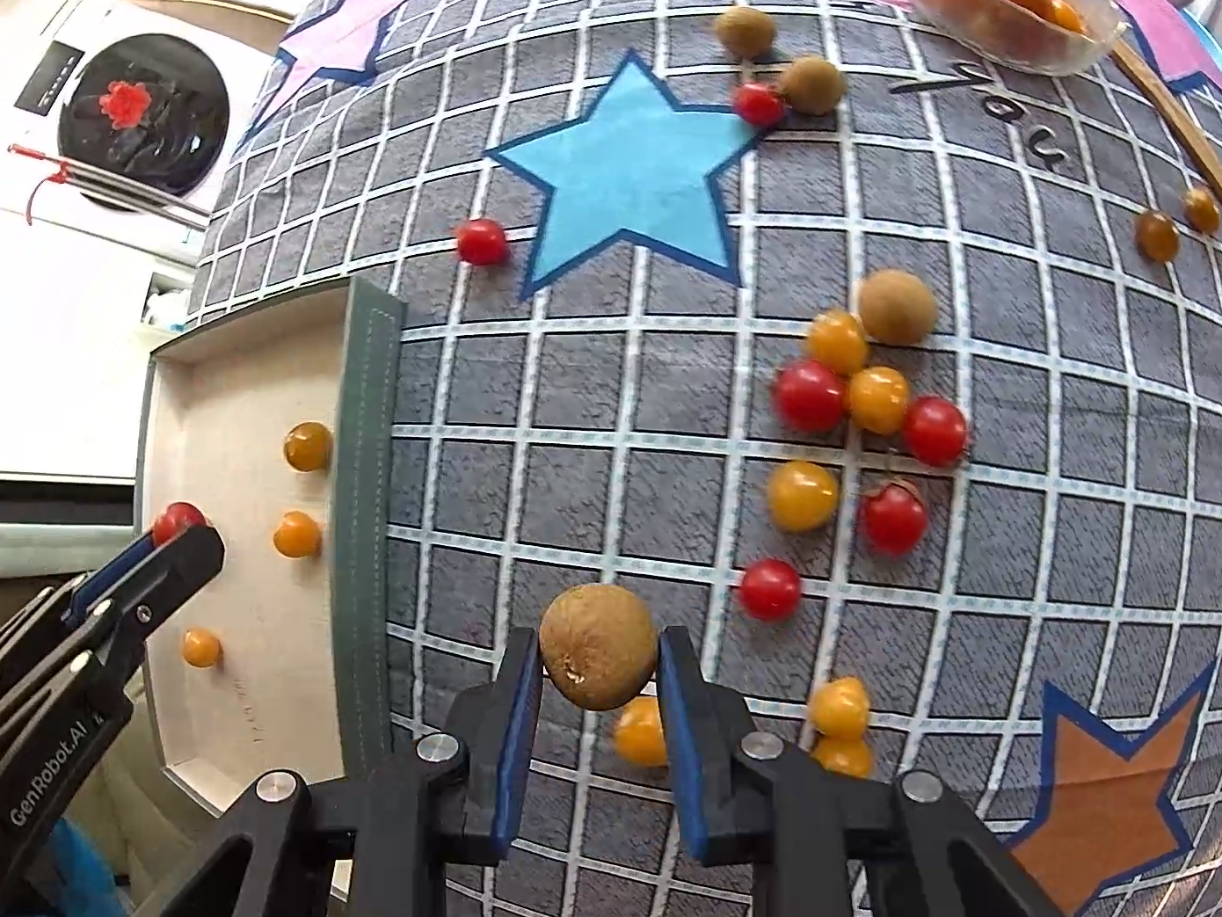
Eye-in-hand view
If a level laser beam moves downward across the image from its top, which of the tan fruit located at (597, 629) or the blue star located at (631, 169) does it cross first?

The blue star.

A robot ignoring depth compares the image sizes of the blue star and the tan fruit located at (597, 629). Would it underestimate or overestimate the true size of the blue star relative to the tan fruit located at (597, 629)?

Underestimate.

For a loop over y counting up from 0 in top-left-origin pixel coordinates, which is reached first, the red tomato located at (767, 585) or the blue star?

The blue star.

